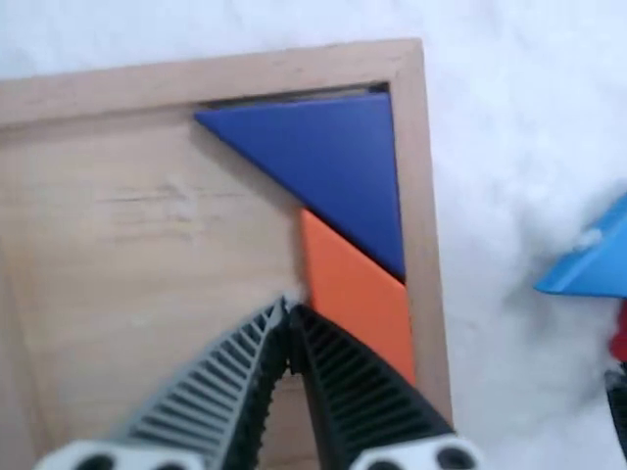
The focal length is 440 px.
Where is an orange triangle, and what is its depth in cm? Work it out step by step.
Position in the image: (354, 293)
Opposite edges: (337, 323), (380, 269)
Span in the image = sqrt((380 - 337)^2 + (323 - 269)^2) = 69 px
Real span: about 1.8 cm
Depth = focal length * real span / span in the image = 440 * 1.8 / 69 = 11.5 cm
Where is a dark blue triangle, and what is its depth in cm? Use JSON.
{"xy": [327, 149], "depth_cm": 10.9}
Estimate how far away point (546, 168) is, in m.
0.123
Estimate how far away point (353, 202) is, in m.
0.111
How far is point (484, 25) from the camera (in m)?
0.116
